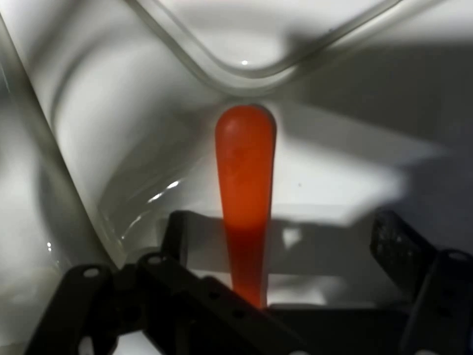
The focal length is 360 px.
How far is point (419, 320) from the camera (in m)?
0.08
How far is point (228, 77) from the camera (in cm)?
15.4
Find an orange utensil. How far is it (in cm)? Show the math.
Location: (244, 182)
Endpoints: (221, 204), (271, 207)
Apparent size = sqrt((271 - 221)**2 + (207 - 204)**2) = 50 px
Real size ~ 2.2 cm
Depth = focal length * real size / apparent size = 360 * 2.2 / 50 = 15.8 cm
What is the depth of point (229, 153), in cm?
14.9
